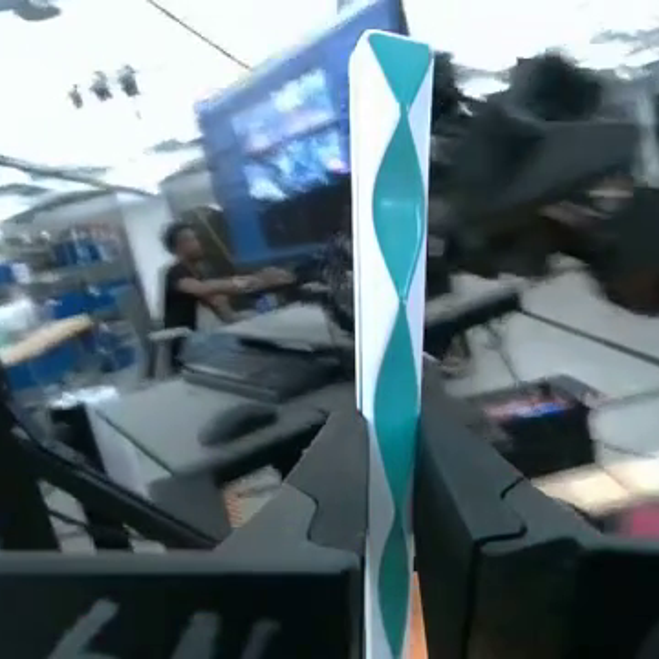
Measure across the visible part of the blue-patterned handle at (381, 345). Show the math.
True span ≈ 1.0 cm
Edge pixels: (357, 345), (421, 345)
Apparent span = 421 − 357 = 64 px
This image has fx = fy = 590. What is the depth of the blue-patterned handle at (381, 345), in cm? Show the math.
Depth = focal length × true span ÷ apparent span = 590 × 1.0 ÷ 64 = 9.2 cm
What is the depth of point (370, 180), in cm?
8.8
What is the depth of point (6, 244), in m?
4.254
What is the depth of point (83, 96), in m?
3.986
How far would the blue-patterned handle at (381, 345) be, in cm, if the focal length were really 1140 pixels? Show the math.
Depth = focal length × true span ÷ apparent span = 1140 × 1.0 ÷ 64 = 17.8 cm
